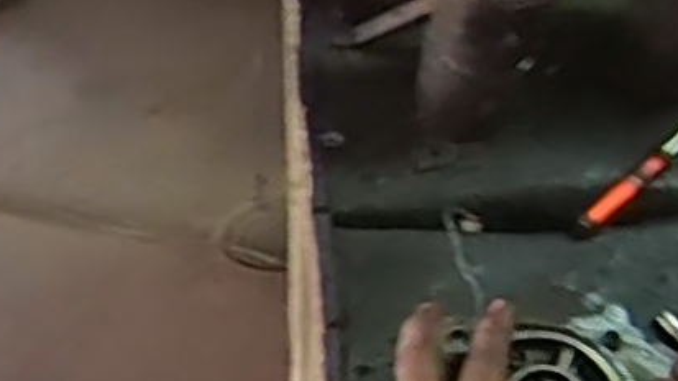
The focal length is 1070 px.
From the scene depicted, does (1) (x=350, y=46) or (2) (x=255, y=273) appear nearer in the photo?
(1) (x=350, y=46)

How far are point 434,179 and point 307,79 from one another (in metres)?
0.132

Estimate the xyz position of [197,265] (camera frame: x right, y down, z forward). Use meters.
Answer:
(-0.215, 0.115, 1.657)

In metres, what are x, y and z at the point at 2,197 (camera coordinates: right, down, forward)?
(-0.563, 0.013, 1.847)

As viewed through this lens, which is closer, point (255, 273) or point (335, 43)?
point (335, 43)

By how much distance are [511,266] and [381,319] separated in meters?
0.116

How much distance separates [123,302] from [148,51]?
0.443 metres

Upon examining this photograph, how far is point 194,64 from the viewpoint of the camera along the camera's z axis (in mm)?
1839

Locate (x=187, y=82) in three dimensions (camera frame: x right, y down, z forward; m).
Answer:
(-0.253, -0.181, 1.839)

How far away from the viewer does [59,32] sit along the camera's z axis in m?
1.841

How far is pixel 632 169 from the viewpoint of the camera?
0.838 meters

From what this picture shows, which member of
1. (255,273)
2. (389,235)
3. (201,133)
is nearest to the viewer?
(389,235)

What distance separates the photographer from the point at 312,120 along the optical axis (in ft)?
2.766

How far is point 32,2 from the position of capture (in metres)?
1.993

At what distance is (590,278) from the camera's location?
81.1 cm

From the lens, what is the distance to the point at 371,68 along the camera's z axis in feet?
2.841

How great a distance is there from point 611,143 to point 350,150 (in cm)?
20.7

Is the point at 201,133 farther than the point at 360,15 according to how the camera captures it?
Yes

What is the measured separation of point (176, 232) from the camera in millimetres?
1676

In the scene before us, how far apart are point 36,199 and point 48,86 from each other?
0.192 meters

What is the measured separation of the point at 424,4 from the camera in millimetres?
830

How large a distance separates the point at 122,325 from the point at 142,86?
1.403 ft

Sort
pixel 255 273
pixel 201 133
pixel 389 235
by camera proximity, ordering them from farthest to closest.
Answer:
pixel 201 133 → pixel 255 273 → pixel 389 235
